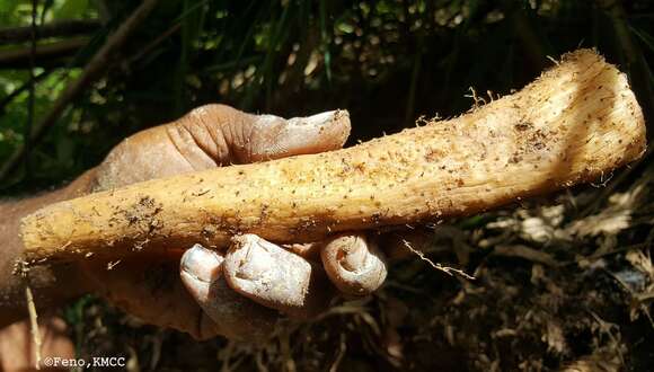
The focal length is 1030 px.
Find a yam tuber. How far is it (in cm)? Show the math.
Position in the image: (373, 176)
Endpoints: (26, 248), (639, 117)
Size in the image = sqrt((639 - 26)^2 + (248 - 117)^2) = 627 px
Actual size: about 27.0 cm
Depth = focal length * actual size / size in the image = 1030 * 27.0 / 627 = 44.4 cm
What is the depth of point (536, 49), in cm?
53.9
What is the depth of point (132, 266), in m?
0.492
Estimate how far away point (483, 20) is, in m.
0.595
